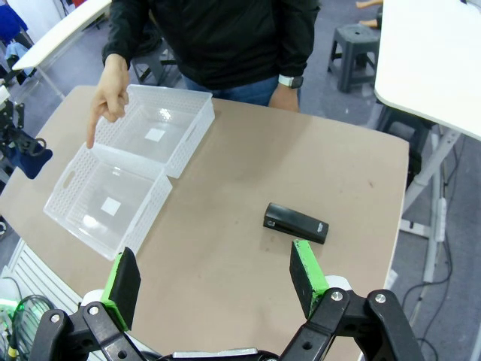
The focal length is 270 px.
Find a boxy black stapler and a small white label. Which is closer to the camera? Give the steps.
Boxy black stapler: at (295, 223), depth: about 45.3 cm
Small white label: at (111, 204), depth: about 60.2 cm
Depths: 45.3 < 60.2
Answer: boxy black stapler
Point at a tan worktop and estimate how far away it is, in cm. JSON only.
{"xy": [225, 188], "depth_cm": 56.5}
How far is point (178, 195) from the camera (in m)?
0.580
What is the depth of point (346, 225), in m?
0.479
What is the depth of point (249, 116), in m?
0.650
